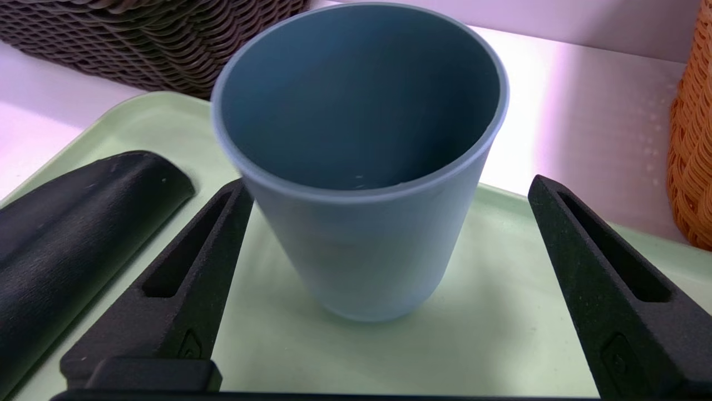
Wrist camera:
the spot at (307, 306) further than 0.36 metres from cam
Yes or no?
No.
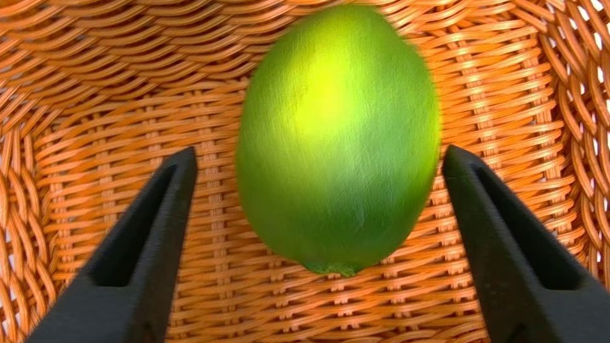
the lime at (340, 136) further than 0.3 metres from cam
Yes or no?
No.
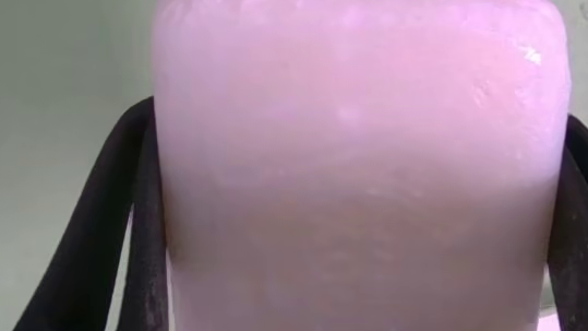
the spot at (282, 36) further than 0.2 metres from cam
Yes or no?
No.
